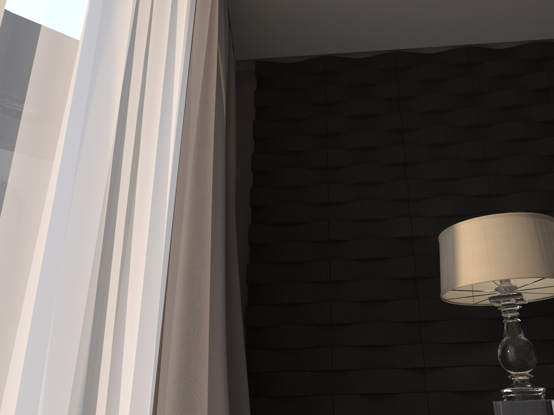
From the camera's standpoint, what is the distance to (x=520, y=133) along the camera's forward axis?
7.79ft

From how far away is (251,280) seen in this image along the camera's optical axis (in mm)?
2349

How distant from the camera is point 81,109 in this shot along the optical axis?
84 cm

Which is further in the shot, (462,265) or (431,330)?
(431,330)

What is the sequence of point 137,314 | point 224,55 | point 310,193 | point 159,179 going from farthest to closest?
point 310,193
point 224,55
point 159,179
point 137,314

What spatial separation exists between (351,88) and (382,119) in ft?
0.88

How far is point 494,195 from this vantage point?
232cm

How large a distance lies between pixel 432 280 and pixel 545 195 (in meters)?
0.70

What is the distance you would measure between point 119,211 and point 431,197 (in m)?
1.73

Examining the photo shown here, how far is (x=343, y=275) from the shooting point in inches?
89.9

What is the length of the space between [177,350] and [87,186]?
2.60 feet

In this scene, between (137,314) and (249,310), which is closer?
(137,314)

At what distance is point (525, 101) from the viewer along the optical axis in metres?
2.44

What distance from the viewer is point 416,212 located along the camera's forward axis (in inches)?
93.1

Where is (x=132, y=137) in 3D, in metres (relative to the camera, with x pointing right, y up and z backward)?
(-0.30, 0.15, -1.06)

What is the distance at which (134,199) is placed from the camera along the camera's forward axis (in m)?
1.15

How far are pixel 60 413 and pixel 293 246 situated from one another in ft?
5.58

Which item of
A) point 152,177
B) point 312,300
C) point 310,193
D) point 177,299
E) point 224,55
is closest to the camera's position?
point 152,177

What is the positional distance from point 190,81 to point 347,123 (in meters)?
1.15

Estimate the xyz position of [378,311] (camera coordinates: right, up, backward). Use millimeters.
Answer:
(467, -478, -2220)

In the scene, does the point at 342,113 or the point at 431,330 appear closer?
the point at 431,330

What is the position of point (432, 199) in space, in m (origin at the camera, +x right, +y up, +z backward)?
(0.77, 0.04, -2.35)

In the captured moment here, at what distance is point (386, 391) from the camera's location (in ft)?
6.74
